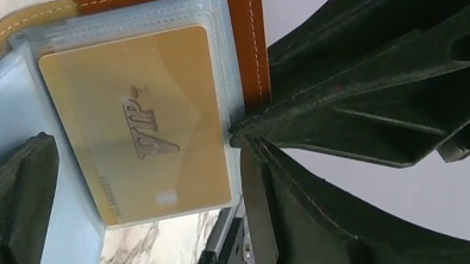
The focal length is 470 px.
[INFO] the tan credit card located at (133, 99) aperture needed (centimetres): 5.2
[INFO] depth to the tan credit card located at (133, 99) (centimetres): 15.5
